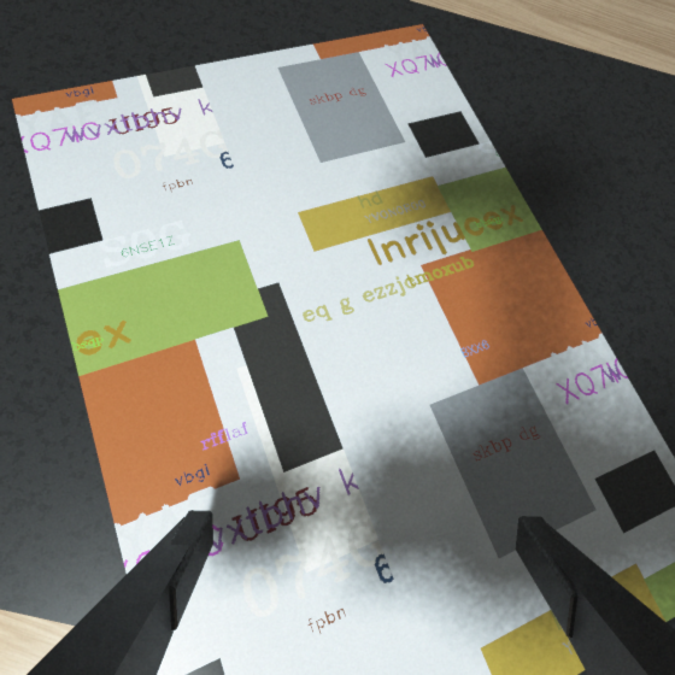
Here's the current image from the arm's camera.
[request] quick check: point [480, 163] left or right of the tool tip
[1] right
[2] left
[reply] 1
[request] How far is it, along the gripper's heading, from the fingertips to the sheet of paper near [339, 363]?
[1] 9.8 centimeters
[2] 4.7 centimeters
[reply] 2
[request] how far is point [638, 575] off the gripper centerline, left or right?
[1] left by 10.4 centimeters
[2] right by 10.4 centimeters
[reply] 2
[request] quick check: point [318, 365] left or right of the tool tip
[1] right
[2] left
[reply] 2
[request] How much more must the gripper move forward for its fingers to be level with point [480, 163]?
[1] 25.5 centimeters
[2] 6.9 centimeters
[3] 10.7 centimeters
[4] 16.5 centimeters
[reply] 3
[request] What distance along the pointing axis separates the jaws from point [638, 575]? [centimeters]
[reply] 2.0 centimeters
